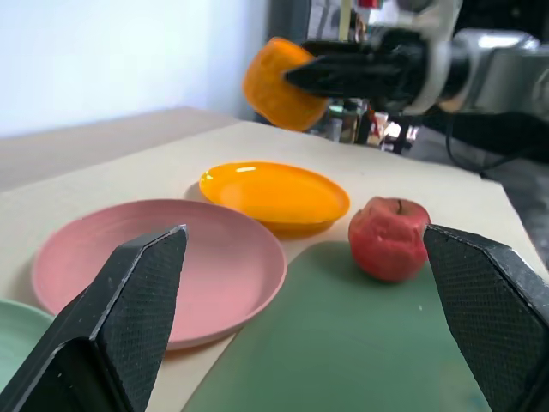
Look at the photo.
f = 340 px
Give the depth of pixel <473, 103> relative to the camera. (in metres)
~0.283 metres
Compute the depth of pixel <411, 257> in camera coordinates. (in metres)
~0.298 metres
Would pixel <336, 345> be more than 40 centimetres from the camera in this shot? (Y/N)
N
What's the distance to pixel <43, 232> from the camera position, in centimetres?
~32.6 centimetres
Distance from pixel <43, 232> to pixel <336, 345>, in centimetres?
~29.3 centimetres
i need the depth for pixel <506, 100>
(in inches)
~10.9 inches
